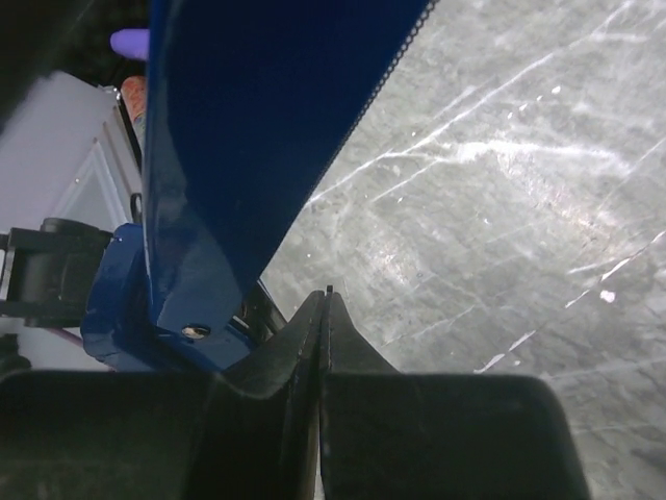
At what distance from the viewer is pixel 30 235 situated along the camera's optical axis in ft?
1.029

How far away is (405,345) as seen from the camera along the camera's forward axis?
27.9 cm

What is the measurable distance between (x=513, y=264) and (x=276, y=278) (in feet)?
0.637

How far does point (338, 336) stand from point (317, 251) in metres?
0.238

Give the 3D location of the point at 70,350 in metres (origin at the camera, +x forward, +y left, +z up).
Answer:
(0.529, 0.353, -0.134)

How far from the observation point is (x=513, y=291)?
9.67 inches

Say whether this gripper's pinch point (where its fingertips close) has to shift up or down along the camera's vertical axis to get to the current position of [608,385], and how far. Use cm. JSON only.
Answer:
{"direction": "down", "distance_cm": 5.4}

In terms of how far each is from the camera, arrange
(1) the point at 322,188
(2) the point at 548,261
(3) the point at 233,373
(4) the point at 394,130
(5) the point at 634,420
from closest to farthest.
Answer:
(3) the point at 233,373 < (5) the point at 634,420 < (2) the point at 548,261 < (4) the point at 394,130 < (1) the point at 322,188

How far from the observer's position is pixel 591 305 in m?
0.222

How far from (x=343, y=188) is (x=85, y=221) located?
432mm

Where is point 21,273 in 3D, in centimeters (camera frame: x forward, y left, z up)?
(31.0, 24.4, -2.0)

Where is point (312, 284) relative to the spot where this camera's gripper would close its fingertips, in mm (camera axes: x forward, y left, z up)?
(182, 17, -11)

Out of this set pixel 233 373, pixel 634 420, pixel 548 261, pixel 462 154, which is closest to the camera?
pixel 233 373

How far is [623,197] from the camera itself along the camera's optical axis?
221 millimetres

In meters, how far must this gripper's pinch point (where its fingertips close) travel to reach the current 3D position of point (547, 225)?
0.160

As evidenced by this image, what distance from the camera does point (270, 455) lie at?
0.055 metres

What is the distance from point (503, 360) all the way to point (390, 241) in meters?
0.109

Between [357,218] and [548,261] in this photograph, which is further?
[357,218]

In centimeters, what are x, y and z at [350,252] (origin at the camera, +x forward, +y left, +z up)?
(31.6, -0.7, -0.4)

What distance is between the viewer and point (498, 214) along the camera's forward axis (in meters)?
0.258

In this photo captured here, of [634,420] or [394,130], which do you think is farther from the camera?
[394,130]

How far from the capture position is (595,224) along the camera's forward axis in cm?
22.7

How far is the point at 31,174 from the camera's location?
1.891 ft

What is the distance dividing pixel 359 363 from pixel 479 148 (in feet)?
0.747

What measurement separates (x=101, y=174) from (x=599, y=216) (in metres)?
0.587

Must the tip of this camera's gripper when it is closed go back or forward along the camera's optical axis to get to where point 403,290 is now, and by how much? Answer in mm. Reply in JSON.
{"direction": "forward", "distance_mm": 137}

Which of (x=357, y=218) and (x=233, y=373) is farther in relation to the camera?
(x=357, y=218)
